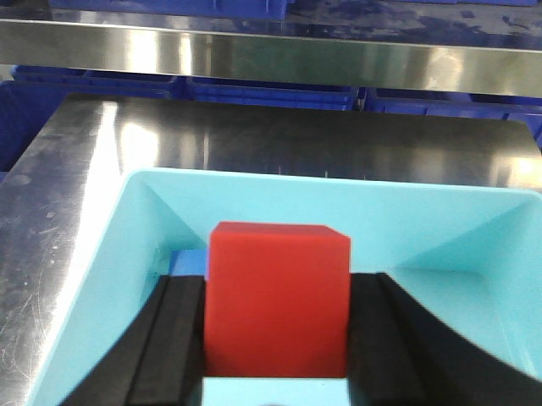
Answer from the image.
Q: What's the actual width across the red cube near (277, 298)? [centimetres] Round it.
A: My estimate is 3 centimetres.
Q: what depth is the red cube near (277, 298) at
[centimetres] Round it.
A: The red cube near (277, 298) sits about 10 centimetres away.
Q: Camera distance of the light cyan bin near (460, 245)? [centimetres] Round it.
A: Roughly 36 centimetres from the viewpoint.
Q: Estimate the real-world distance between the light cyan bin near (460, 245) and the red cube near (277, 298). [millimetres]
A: They're about 306 millimetres apart.
